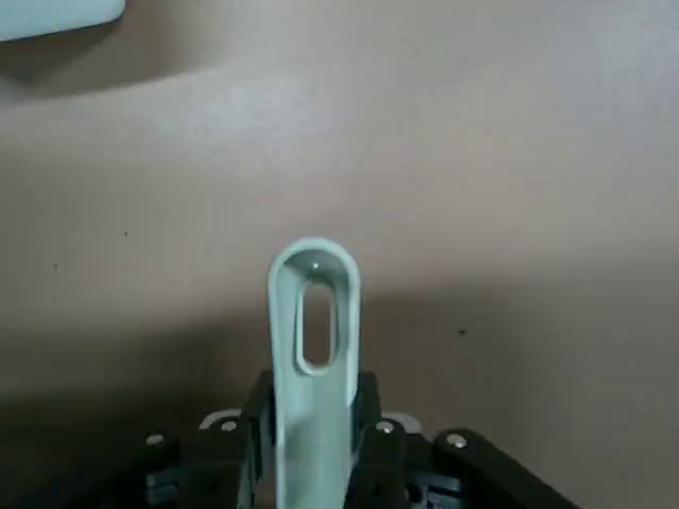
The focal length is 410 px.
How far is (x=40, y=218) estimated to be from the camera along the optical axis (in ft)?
0.918

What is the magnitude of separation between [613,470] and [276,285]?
0.857 ft

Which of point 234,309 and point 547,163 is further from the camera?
point 234,309

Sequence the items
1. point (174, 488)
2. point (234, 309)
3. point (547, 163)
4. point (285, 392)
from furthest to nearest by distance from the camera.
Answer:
point (234, 309)
point (547, 163)
point (285, 392)
point (174, 488)

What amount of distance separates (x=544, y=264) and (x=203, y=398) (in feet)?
0.787

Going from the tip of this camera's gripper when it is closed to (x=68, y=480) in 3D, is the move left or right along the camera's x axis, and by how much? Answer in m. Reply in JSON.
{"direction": "left", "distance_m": 0.051}

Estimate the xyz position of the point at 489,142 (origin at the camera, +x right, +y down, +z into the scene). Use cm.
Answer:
(8.9, -7.1, 24.7)

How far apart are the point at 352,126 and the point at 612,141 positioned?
0.154 meters

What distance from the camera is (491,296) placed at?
0.256m

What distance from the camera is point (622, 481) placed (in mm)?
259

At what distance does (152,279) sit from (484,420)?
9.36 inches

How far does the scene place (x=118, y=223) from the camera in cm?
27.5

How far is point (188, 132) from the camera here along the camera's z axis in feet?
0.865

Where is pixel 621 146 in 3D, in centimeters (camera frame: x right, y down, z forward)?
(16.4, -6.7, 24.0)

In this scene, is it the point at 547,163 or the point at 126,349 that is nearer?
the point at 547,163

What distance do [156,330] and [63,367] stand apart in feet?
0.253

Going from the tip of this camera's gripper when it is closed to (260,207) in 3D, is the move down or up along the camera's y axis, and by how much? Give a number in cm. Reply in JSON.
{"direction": "up", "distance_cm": 8.5}

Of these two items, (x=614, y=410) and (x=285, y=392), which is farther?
(x=614, y=410)

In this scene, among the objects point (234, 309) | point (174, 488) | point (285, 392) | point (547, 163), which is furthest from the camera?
point (234, 309)

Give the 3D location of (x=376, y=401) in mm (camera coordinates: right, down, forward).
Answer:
(11, 43, 127)

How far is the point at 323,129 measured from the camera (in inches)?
10.05

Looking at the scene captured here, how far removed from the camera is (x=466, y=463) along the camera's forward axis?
92 millimetres

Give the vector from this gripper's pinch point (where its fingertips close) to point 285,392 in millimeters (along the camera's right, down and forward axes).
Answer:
(-11, -5, -16)

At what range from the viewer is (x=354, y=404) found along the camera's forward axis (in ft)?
0.442

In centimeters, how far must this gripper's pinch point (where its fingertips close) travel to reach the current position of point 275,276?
5.2

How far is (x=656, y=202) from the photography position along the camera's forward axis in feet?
0.789

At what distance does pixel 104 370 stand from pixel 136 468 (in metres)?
0.228
